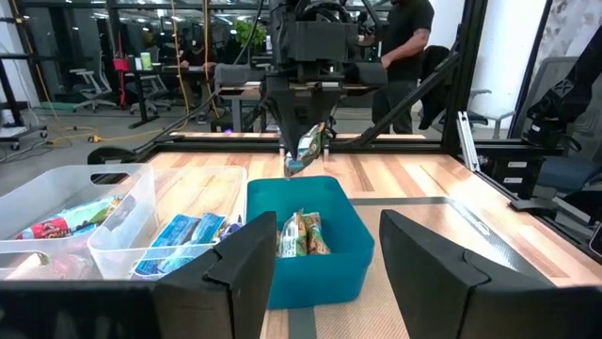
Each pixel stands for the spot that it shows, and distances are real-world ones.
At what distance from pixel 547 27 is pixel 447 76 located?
2.473 meters

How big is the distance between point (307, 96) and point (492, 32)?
350.4 centimetres

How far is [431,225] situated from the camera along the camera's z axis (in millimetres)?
456

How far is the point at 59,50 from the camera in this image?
11.686 ft

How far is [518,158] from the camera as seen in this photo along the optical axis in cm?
73.9

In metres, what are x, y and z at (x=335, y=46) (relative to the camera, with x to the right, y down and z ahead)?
(0.028, -0.112, 0.271)

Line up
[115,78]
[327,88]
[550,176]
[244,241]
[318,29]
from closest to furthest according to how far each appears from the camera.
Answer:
[244,241] → [318,29] → [327,88] → [550,176] → [115,78]

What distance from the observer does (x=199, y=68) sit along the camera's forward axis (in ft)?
10.618

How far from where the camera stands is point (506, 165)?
751 millimetres

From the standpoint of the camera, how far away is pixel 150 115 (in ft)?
12.627

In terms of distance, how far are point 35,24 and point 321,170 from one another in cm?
449.1

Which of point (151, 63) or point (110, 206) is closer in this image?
point (110, 206)

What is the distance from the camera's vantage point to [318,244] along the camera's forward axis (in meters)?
0.361

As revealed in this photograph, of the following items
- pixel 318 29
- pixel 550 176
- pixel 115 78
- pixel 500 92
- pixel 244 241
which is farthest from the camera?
pixel 115 78

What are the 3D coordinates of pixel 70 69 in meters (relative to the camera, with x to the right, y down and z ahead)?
(-2.828, -1.253, 3.648)

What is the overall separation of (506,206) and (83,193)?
671 millimetres

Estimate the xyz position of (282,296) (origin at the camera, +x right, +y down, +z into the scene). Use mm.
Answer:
(-20, 118, 291)

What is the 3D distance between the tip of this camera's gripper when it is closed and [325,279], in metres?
0.198

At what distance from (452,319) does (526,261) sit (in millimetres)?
418

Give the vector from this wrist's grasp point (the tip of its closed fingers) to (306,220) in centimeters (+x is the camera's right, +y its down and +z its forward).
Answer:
(-0.7, 4.6, 30.6)

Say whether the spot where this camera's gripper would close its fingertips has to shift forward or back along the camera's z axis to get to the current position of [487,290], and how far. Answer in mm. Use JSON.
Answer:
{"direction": "back", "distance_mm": 54}

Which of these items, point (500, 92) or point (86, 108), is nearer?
point (500, 92)

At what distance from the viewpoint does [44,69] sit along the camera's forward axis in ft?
11.826

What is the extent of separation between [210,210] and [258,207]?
0.100m

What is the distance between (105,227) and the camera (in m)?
0.305

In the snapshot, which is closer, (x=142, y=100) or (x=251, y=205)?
(x=251, y=205)

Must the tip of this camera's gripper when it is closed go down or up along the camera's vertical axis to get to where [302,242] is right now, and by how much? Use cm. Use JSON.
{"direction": "down", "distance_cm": 6.4}
